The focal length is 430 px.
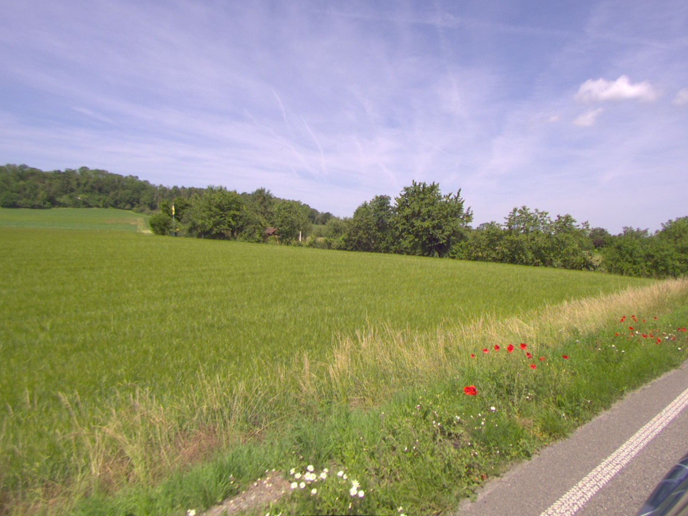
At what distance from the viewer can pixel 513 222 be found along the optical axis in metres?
50.0

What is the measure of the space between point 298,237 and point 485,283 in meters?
50.8

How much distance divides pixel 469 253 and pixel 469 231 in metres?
3.40

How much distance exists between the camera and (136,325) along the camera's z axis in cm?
1068

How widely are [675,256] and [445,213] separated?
2312 cm

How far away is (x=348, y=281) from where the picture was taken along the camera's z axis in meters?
20.9

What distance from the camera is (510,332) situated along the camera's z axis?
434 inches

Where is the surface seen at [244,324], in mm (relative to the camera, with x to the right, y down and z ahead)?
(-2591, 1660, 11167)

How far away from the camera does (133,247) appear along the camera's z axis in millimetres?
34507

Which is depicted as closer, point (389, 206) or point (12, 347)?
point (12, 347)

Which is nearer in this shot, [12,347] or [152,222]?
[12,347]

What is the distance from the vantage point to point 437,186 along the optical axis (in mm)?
51598

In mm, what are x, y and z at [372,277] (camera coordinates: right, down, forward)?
(1529, 992, 23101)

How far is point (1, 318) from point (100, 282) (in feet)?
19.7

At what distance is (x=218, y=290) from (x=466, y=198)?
4294cm

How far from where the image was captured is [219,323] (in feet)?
37.2

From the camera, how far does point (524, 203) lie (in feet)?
156

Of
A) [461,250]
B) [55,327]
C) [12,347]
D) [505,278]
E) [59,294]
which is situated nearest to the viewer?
[12,347]

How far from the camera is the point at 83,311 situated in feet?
40.1

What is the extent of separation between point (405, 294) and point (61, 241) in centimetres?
3362

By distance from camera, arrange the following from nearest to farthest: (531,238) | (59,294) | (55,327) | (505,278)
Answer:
(55,327)
(59,294)
(505,278)
(531,238)

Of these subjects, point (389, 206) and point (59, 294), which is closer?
point (59, 294)

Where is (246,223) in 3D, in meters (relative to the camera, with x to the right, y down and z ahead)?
(-13.98, -4.77, 61.15)
